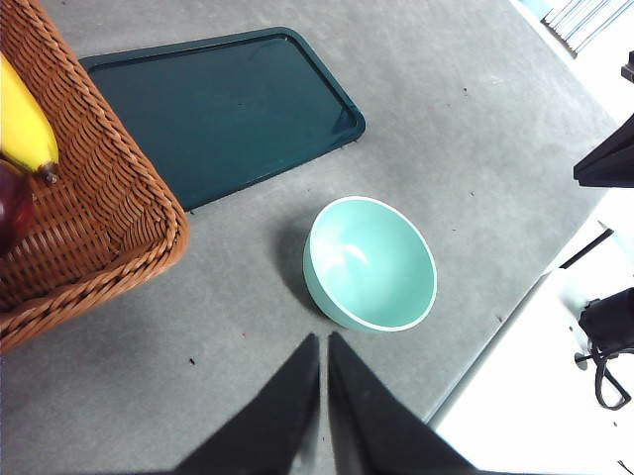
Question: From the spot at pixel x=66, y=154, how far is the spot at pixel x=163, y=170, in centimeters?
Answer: Roughly 7 centimeters.

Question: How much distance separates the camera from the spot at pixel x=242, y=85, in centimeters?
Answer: Roughly 46 centimeters.

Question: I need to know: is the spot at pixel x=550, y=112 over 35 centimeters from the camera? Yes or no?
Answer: Yes.

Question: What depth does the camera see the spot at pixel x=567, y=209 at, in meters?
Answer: Roughly 0.64 meters.

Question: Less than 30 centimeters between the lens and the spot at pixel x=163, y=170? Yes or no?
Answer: No.

